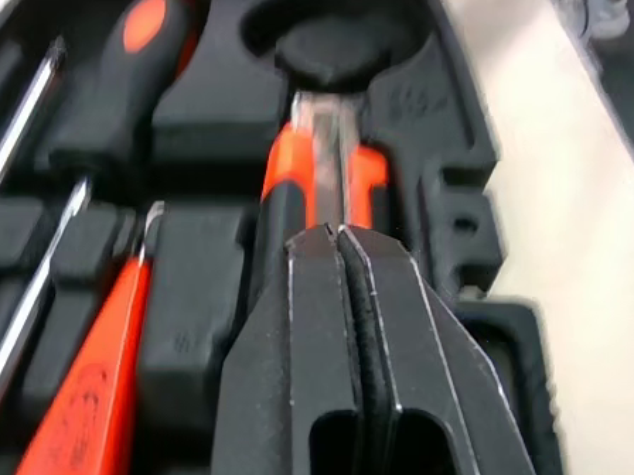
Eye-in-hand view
<question>Who is nearer to the camera, the point at (347, 293) or the point at (613, 153)?</question>
<answer>point at (347, 293)</answer>
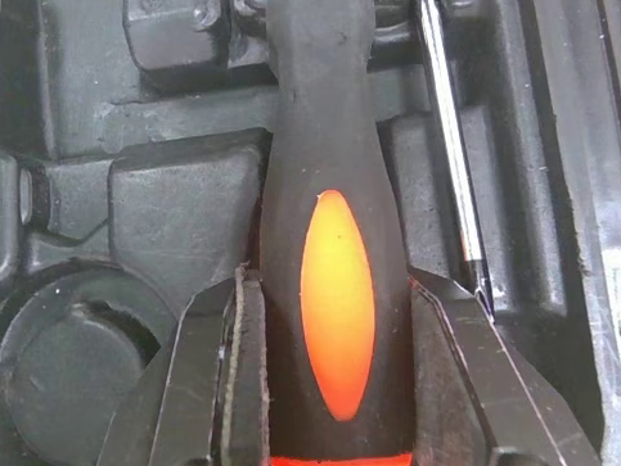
<question>Who is nearer to the camera, the screwdriver at (333, 241) or the point at (4, 200)?</question>
<answer>screwdriver at (333, 241)</answer>
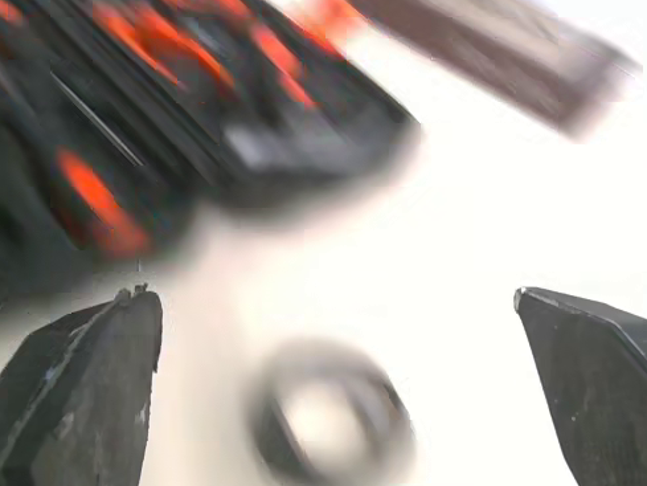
<question>Who is nearer to the camera, the tape roll at (331, 428) or the point at (121, 337)?</question>
<answer>point at (121, 337)</answer>
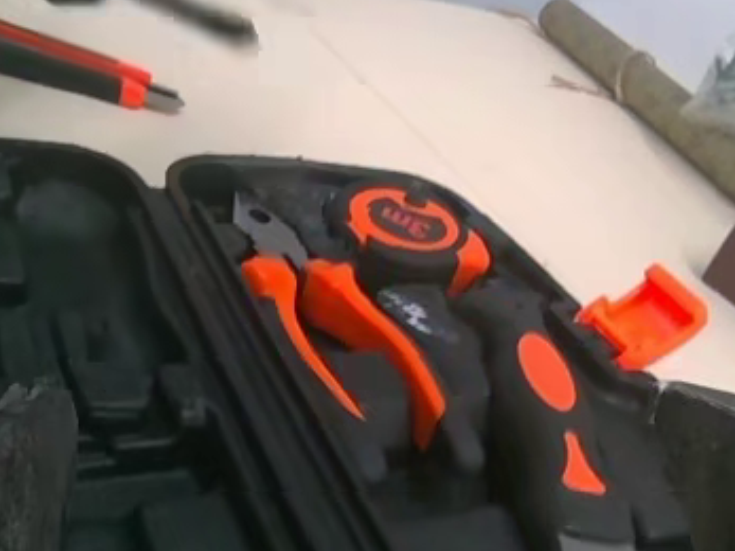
<question>Who is nearer to the camera, the point at (356, 348) or the black-and-orange utility knife at (24, 45)?</question>
<answer>point at (356, 348)</answer>
